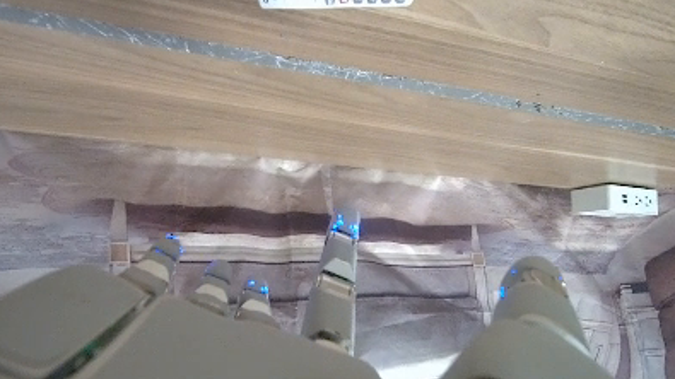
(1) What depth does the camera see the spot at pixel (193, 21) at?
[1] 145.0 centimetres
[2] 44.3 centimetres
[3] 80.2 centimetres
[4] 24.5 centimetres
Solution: 4
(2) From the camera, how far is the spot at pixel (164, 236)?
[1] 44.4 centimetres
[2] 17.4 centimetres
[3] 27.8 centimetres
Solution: 1
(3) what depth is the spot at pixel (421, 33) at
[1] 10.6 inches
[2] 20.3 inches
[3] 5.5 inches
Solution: 1
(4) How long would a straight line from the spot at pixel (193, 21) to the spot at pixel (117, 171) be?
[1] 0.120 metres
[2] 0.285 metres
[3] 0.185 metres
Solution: 2
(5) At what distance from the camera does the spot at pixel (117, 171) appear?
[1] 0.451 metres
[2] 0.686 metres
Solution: 1
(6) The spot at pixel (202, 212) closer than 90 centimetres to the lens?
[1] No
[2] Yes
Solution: 2
